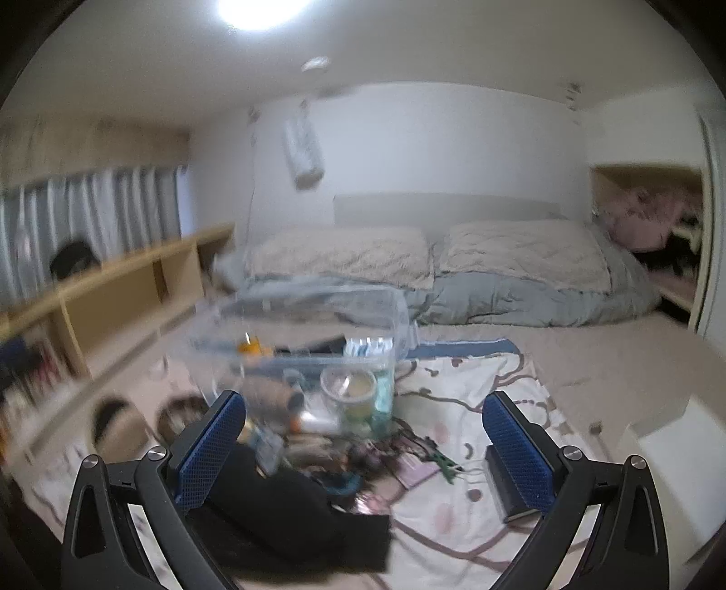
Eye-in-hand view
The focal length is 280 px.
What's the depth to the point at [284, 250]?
1.002 meters
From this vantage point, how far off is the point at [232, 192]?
1.278 meters
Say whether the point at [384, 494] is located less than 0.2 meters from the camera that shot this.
nope
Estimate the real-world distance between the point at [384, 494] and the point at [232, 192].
1.490 meters
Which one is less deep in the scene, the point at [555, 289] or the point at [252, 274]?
the point at [555, 289]
